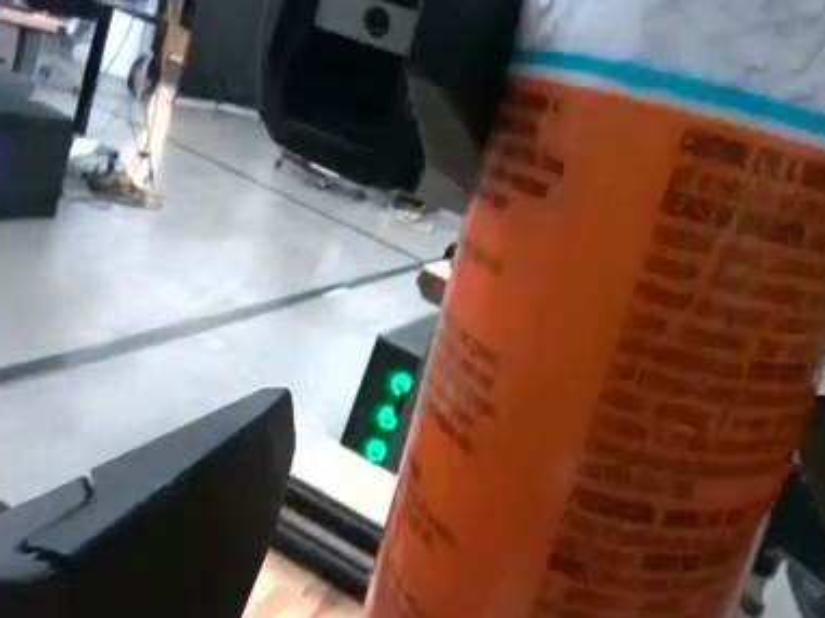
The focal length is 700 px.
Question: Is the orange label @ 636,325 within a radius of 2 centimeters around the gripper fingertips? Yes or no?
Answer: No.

